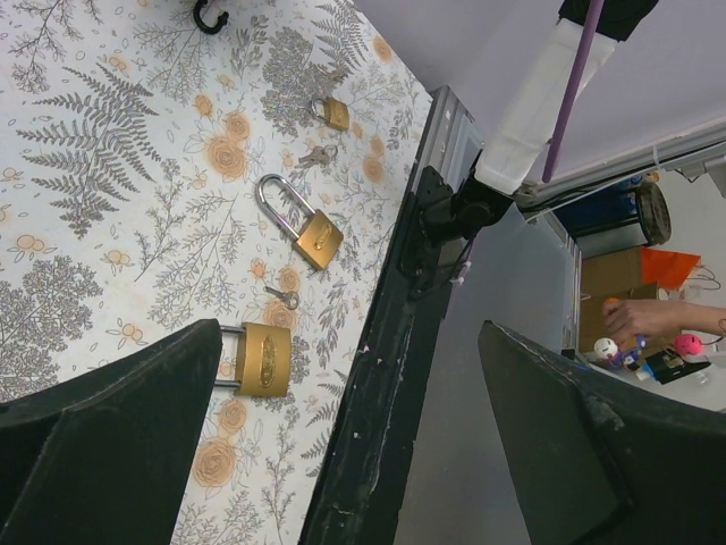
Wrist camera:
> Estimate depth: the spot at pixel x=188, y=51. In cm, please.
Depth: 44.4cm.
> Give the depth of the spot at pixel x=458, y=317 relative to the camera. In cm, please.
The spot at pixel x=458, y=317 sits about 67.4cm away.
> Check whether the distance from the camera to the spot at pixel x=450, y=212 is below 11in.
No.
